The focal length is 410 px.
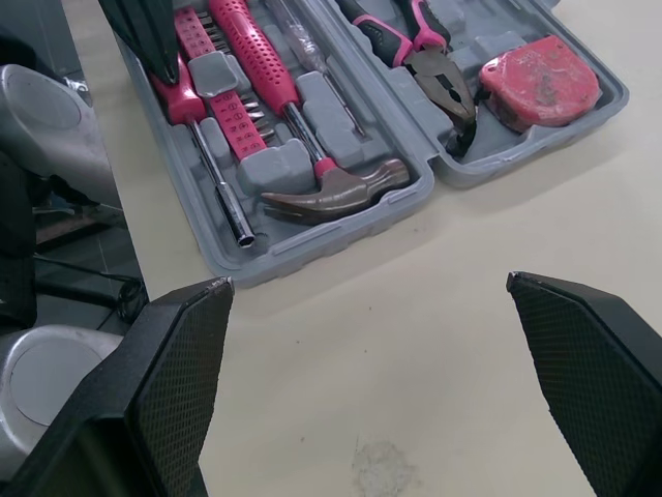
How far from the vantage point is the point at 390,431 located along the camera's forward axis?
177 millimetres

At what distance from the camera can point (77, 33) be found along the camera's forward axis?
0.27m

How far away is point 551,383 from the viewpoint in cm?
8.4

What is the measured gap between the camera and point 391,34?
245 millimetres

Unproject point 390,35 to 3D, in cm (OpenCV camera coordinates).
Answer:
(3.5, -12.9, 24.5)

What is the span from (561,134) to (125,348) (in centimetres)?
22.9

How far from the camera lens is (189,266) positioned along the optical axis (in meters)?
0.20

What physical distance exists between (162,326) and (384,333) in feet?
0.45

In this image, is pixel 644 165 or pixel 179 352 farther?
pixel 644 165

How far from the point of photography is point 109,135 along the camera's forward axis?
237mm

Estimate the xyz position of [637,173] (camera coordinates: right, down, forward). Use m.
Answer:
(0.178, -0.044, 0.234)

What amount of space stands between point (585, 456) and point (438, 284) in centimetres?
13.3

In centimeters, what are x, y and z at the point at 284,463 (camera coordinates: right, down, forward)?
(-2.0, 9.0, 17.0)

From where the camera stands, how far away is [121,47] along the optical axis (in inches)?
9.32

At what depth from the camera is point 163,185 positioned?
22.2 cm

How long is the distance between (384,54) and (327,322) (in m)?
0.17

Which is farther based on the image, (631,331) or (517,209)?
(517,209)

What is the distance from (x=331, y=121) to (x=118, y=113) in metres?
0.13

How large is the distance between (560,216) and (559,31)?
120mm

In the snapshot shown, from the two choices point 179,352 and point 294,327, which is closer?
point 179,352

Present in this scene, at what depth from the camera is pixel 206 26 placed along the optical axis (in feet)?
0.85

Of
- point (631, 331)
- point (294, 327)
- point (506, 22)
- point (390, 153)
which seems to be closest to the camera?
point (631, 331)

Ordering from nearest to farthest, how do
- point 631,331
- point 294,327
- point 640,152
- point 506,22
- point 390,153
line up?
point 631,331
point 294,327
point 390,153
point 640,152
point 506,22
